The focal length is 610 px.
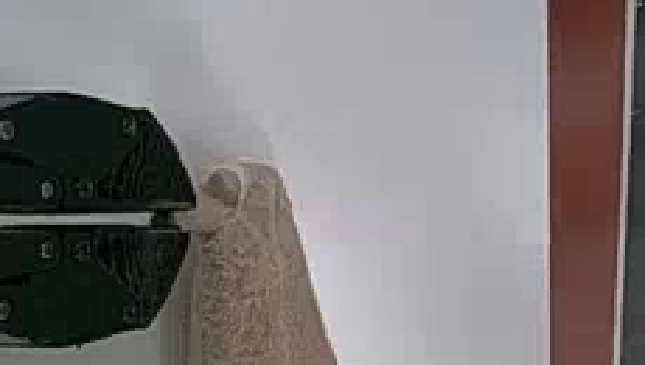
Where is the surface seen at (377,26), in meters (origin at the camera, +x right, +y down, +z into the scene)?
(0.034, -0.094, 0.373)

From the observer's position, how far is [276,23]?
323 mm

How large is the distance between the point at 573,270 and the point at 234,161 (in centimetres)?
258.9

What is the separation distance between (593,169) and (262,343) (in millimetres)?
2593

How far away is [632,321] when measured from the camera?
10.787 feet

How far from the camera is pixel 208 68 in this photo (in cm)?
29.9

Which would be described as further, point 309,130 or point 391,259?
point 391,259

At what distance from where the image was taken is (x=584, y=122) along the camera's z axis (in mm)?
2460

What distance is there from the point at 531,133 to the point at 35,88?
1.307 feet

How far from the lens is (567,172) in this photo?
7.901 feet

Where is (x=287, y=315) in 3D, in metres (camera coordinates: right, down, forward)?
(-0.018, 0.072, 0.326)

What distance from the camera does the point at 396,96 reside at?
1.287 ft

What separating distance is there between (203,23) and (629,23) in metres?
2.872

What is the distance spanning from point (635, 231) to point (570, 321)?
2.685 ft

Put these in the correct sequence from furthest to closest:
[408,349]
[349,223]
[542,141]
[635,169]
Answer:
1. [635,169]
2. [542,141]
3. [408,349]
4. [349,223]

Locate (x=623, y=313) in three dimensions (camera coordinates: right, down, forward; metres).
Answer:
(1.675, 0.723, 3.167)

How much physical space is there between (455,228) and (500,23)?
163 millimetres

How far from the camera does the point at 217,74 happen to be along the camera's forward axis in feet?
0.992

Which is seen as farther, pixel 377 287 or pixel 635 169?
pixel 635 169

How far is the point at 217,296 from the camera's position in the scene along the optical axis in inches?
11.89

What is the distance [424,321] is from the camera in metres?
0.444

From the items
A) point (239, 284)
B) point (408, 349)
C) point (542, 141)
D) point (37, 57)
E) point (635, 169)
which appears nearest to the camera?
point (37, 57)

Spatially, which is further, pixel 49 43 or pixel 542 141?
pixel 542 141
